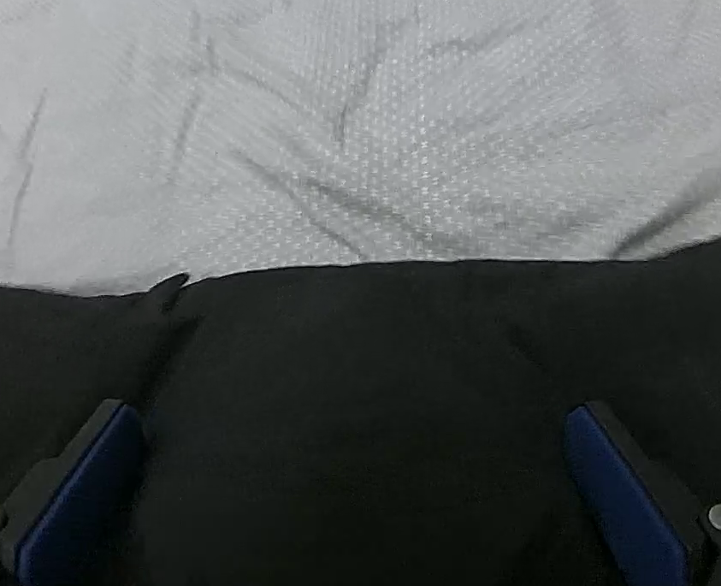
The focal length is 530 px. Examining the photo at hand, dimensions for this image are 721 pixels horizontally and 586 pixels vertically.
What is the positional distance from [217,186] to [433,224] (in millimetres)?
106

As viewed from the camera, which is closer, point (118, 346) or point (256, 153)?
point (118, 346)

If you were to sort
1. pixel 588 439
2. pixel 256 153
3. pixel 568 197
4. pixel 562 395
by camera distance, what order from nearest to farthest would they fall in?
pixel 588 439 → pixel 562 395 → pixel 568 197 → pixel 256 153

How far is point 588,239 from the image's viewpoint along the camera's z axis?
0.641 feet

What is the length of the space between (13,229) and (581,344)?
1.011 ft

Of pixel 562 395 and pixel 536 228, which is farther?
pixel 536 228

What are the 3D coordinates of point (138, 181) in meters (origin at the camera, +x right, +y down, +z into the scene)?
(-0.117, -0.058, 0.254)

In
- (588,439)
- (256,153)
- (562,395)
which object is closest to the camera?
(588,439)

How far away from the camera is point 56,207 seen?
0.264m

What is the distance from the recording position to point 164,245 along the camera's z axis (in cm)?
24.0

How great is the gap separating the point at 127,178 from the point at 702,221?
0.920 ft

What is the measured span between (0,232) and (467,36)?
0.297m

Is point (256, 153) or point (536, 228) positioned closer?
point (536, 228)

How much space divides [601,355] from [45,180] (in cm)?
30.6

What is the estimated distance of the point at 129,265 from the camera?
24.1cm

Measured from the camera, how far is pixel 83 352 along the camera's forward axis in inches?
5.48

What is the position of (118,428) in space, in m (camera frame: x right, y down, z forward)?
(-0.054, 0.031, 0.106)

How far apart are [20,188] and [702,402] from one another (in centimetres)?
36.1

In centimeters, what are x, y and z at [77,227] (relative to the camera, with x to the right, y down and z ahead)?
(-15.6, -3.4, 25.6)

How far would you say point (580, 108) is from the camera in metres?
0.210

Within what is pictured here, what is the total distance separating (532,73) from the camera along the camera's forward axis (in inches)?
8.67

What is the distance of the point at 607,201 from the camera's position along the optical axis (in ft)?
0.642

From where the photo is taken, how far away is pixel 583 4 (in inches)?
8.89
